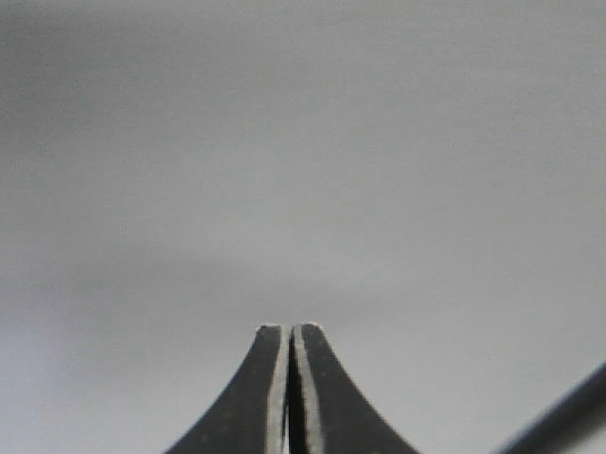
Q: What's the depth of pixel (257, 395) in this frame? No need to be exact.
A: 0.09 m
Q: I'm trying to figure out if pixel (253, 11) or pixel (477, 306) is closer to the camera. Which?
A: Pixel (253, 11)
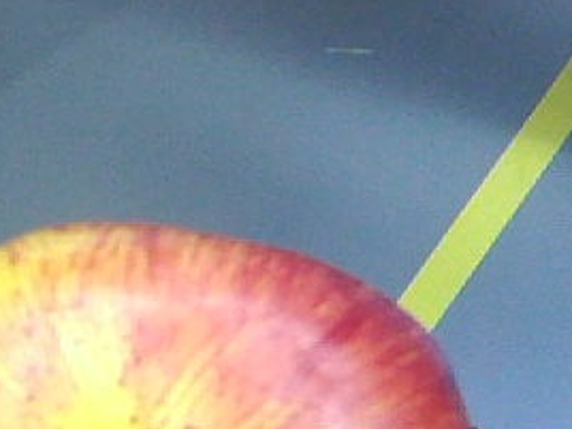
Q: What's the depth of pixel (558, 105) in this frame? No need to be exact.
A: 1.31 m
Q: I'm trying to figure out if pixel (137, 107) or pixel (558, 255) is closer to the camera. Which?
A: Pixel (558, 255)
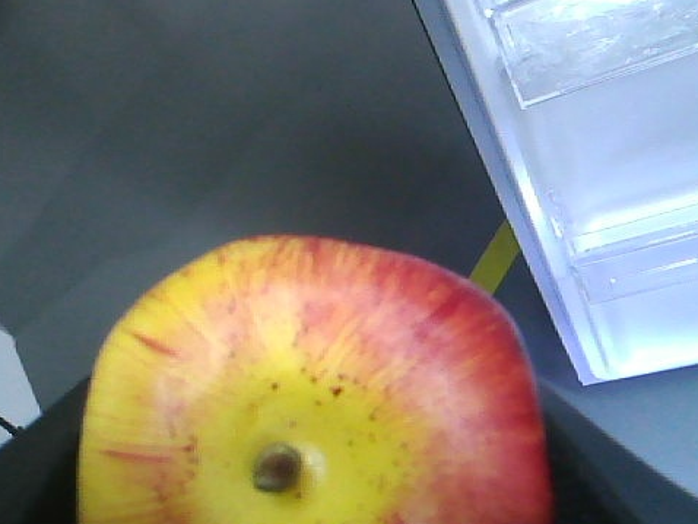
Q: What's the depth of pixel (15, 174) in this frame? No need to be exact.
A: 2.06 m
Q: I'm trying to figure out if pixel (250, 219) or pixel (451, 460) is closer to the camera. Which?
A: Pixel (451, 460)
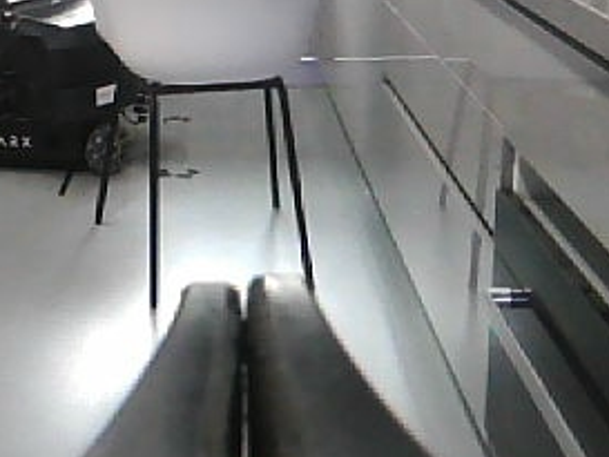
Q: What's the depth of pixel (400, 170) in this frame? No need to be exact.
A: 2.34 m
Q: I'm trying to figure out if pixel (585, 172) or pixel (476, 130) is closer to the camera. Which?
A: Pixel (585, 172)
